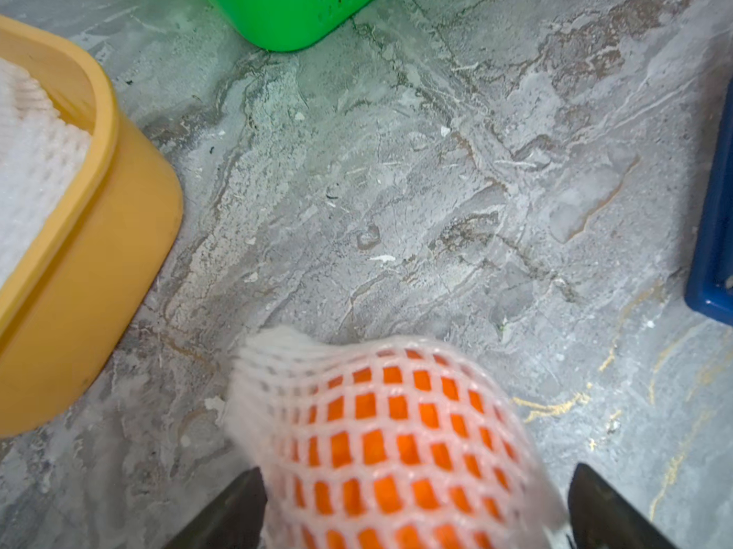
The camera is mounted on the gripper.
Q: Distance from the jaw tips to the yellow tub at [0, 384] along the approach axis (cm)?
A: Roughly 3.1 centimeters
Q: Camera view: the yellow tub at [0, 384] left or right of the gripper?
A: Left
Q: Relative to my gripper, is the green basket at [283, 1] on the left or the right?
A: Left
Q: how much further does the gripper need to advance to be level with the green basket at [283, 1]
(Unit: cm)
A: Roughly 15.9 centimeters
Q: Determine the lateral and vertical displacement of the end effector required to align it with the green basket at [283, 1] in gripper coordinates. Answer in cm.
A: Left 6.7 centimeters and up 12.7 centimeters
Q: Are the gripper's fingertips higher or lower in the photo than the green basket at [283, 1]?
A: Lower
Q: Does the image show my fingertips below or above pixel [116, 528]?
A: Above
